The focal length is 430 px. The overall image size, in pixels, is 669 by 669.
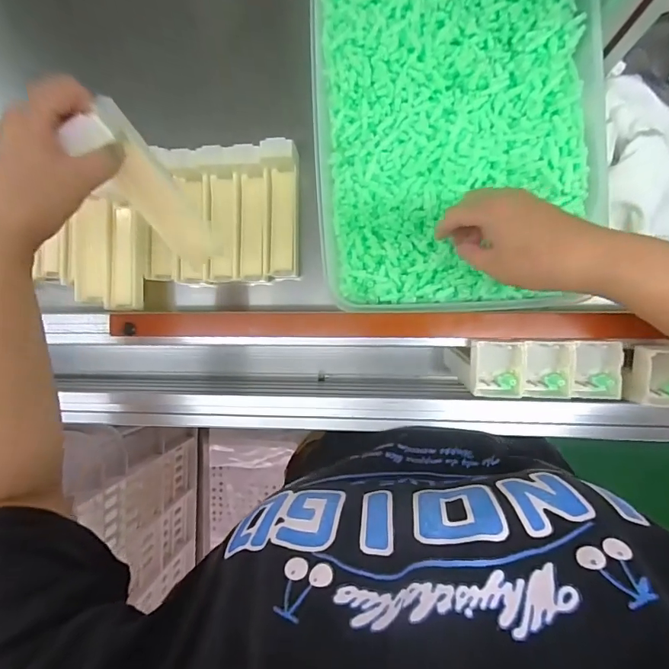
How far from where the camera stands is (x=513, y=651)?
0.181 metres

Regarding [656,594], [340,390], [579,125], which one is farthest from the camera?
[340,390]

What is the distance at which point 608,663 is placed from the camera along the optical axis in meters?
0.168

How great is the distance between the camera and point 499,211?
0.305m

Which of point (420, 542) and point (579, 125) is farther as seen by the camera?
point (579, 125)

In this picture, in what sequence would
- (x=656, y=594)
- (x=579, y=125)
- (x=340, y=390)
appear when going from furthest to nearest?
(x=340, y=390) → (x=579, y=125) → (x=656, y=594)

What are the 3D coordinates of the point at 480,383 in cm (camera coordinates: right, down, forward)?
(11.4, 3.9, 33.6)

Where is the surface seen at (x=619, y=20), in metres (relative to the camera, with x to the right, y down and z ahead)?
(0.232, -0.256, 0.348)

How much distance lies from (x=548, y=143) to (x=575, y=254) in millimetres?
164

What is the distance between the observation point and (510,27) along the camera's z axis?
0.403 m

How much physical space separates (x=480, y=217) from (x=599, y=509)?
0.200 m

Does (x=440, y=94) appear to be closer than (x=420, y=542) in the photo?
No

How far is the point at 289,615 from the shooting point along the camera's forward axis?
7.72 inches

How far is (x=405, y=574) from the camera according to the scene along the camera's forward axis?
0.212m

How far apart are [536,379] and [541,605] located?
7.17 inches

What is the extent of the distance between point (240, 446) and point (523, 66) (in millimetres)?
735

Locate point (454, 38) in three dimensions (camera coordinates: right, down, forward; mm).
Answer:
(114, -282, 408)

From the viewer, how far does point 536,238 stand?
11.49 inches

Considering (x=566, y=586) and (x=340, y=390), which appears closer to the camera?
(x=566, y=586)

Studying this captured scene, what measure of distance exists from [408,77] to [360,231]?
15.0cm

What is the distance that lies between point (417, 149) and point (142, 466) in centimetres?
48.6

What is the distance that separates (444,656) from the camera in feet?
0.594

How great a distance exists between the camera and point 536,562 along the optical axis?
8.13 inches
